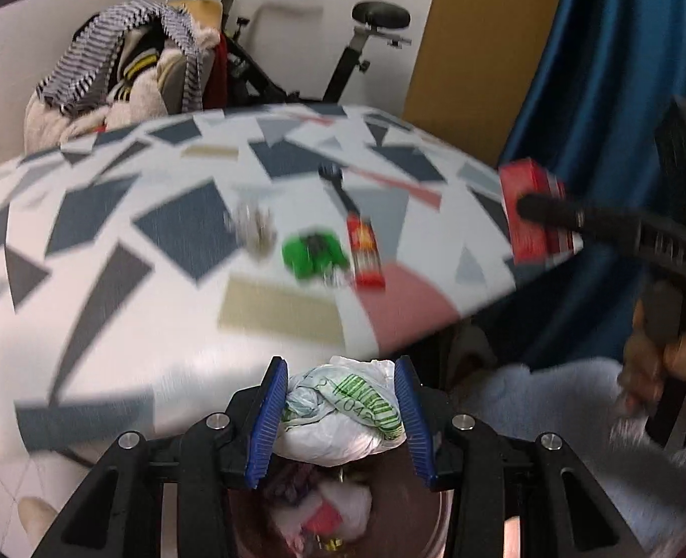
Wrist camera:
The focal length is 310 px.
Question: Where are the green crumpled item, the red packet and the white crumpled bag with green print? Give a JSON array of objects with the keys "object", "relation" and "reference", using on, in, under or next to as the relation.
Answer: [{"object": "green crumpled item", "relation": "on", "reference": "patterned table"}, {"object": "red packet", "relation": "next to", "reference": "green crumpled item"}, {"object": "white crumpled bag with green print", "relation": "in", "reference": "gripper jaws"}]

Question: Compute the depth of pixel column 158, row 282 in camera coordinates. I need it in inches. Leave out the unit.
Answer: 8.1

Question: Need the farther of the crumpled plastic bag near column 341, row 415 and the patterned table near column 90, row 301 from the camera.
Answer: patterned table

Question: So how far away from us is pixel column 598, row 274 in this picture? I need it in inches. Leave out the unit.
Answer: 15.1

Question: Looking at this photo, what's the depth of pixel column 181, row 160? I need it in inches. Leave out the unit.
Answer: 13.8

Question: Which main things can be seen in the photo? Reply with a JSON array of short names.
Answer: ["table with a patterned cover", "crumpled plastic bag", "robot gripper", "red box", "green crumpled item", "clear crumpled item", "red packet", "exercise bike", "pile of clothes", "blue curtain", "bin"]

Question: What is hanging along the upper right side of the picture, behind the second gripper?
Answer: It is a blue curtain.

